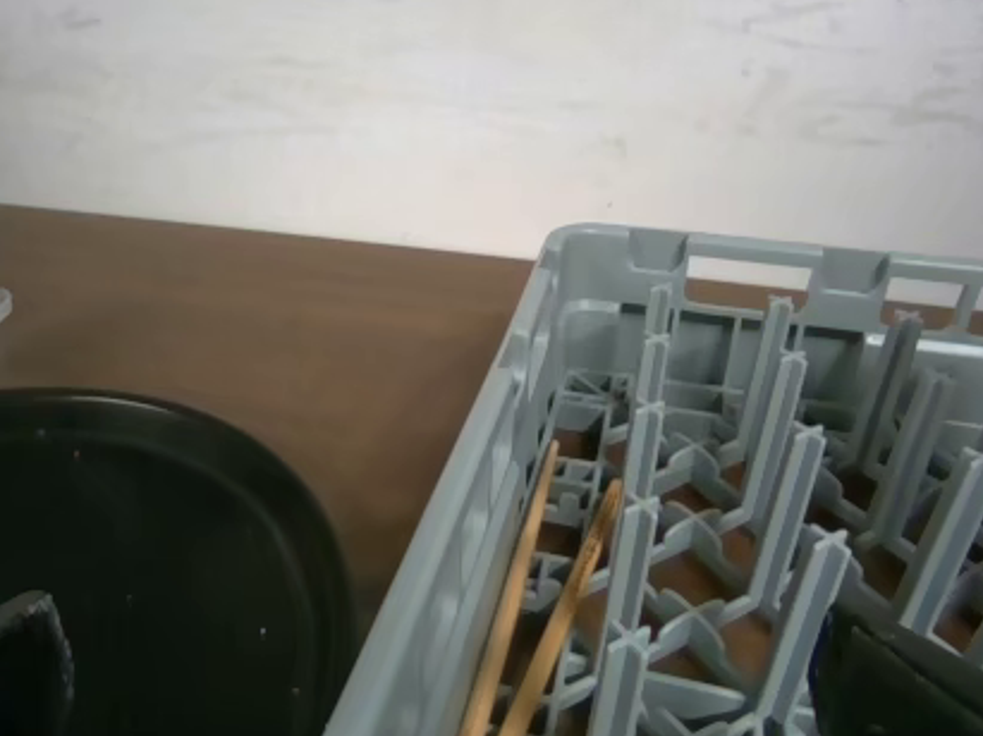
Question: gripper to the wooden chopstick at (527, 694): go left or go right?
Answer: Right

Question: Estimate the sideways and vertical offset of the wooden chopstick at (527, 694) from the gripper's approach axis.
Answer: 3.2 cm right, 13.6 cm down

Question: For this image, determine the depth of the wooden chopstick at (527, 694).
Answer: Around 25.4 cm

